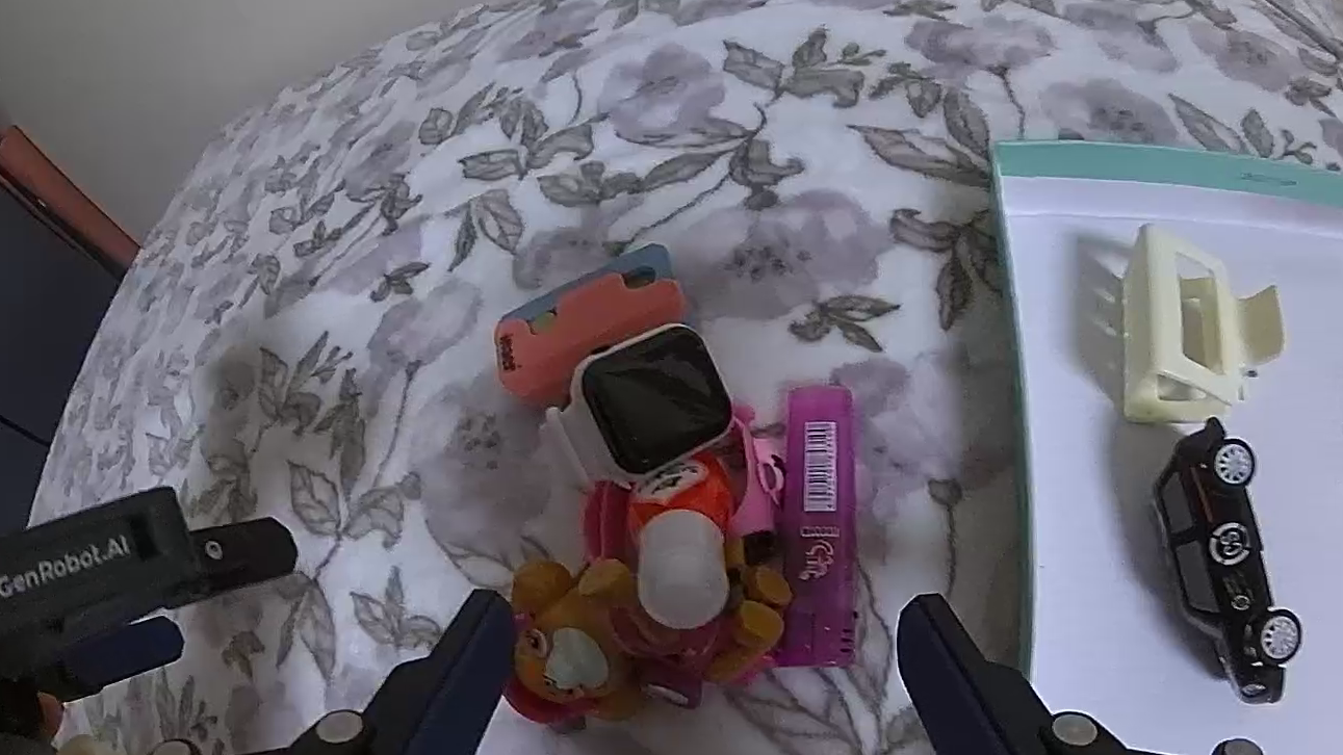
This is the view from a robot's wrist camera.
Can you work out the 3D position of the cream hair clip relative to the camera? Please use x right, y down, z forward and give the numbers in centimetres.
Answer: (13.5, -2.8, 14.1)
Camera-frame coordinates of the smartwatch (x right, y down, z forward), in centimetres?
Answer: (-1.2, -0.4, 15.7)
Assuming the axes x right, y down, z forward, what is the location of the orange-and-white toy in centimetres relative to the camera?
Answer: (-0.4, 2.5, 13.2)
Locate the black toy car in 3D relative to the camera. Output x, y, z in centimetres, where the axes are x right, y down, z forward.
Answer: (12.3, 3.0, 11.0)
